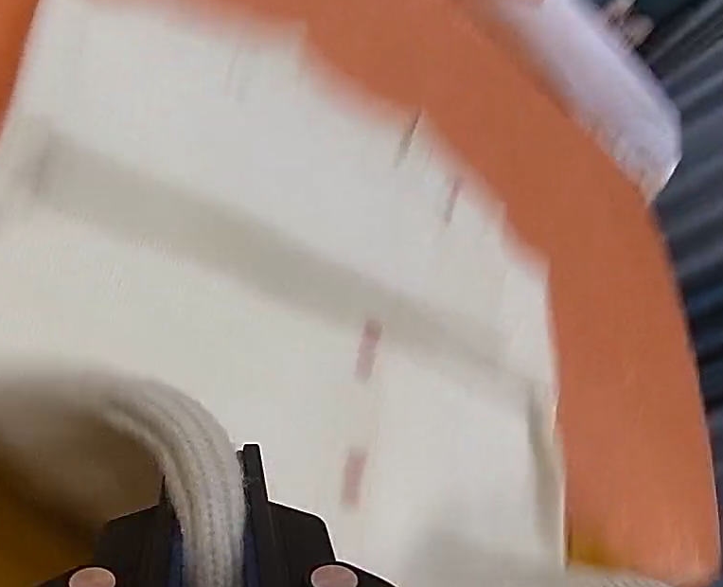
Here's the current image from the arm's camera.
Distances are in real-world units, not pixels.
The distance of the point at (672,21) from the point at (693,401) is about 174.8 cm.
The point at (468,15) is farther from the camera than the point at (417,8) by 18.4 cm.
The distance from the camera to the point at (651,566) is 65.5 cm.
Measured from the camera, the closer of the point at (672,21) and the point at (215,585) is the point at (215,585).
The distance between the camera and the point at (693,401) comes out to 108.6 cm.
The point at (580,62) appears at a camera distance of 113.2 cm.
